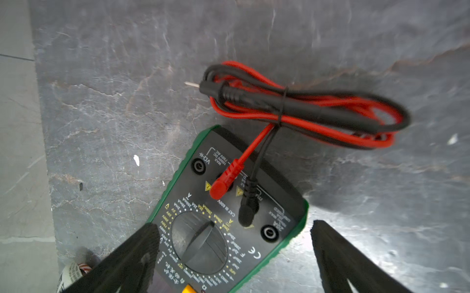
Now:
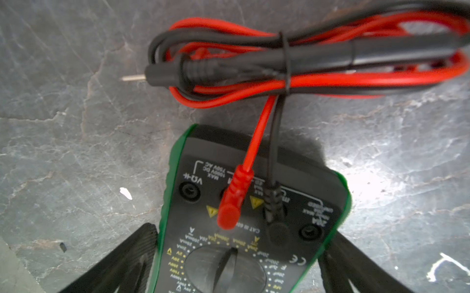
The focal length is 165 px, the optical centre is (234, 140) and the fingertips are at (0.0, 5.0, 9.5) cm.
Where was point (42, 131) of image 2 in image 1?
[104, 101]
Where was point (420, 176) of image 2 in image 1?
[343, 220]
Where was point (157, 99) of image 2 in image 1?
[176, 103]
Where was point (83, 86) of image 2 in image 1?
[137, 82]
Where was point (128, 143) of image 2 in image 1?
[150, 125]
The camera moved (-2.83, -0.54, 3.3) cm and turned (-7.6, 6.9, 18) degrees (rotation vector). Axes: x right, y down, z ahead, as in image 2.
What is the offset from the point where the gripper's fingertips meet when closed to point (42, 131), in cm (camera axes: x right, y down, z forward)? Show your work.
Same point in image 1: (104, 101)
Lens distortion: small
Without the rotation = (104, 101) rotated by (7.6, -6.9, -18) degrees = (54, 124)
Shift in x = 54 − 42 = 12 px
Pixels from centre = 54 − 234 = -180 px
Depth = (focal length × move right − pixels from centre × move ahead) ÷ shift = (165 × (-2.83) − (-180) × 3.3) ÷ 12 = (-466.95 − (-594)) ÷ 12 = 127.05 ÷ 12 = 10.6 cm
Right of the camera = (x − centre x) × depth ÷ focal length = (42 − 234) × 10.6 ÷ 165 = -12.3 cm
Down from the camera = (y − centre y) × depth ÷ focal length = (131 − 140) × 10.6 ÷ 165 = -0.6 cm
Offset = (right, down, depth) − fingertips = (-12.3, -0.6, 10.6) − (0.0, 5.0, 9.5) = (-12.3, -5.6, 1.1) cm
Would the fingertips close on that exact spot? no
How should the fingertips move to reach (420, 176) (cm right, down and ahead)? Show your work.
Same point in image 1: (343, 220)
Lens distortion: small
Without the rotation = (343, 220) rotated by (7.6, -6.9, -18) degrees = (327, 160)
Shift in x = 327 − 420 = -93 px
Pixels from centre = 327 − 234 = 93 px
Depth = (focal length × move right − pixels from centre × move ahead) ÷ shift = (165 × (-2.83) − 93 × 3.3) ÷ (-93) = (-466.95 − 306.9) ÷ (-93) = -773.85 ÷ (-93) = 8.3 cm
Right of the camera = (x − centre x) × depth ÷ focal length = (420 − 234) × 8.3 ÷ 165 = 9.4 cm
Down from the camera = (y − centre y) × depth ÷ focal length = (176 − 140) × 8.3 ÷ 165 = 1.8 cm
Offset = (right, down, depth) − fingertips = (9.4, 1.8, 8.3) − (0.0, 5.0, 9.5) = (9.4, -3.2, -1.2) cm
Would the fingertips close on that exact spot? no
